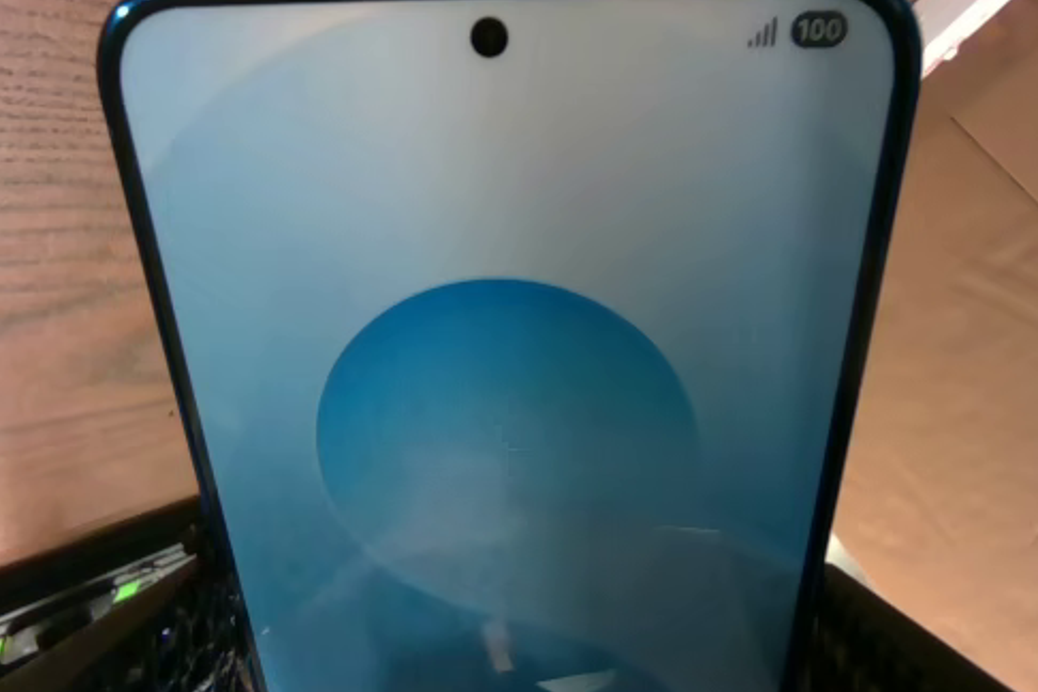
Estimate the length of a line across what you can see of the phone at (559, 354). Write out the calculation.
Physical size ≈ 7.4 cm
Endpoints: (167, 354), (863, 354)
Size in pixels = 863 − 167 = 696 px
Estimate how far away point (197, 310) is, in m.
0.07
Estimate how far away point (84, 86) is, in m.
0.14
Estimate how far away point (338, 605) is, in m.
0.09
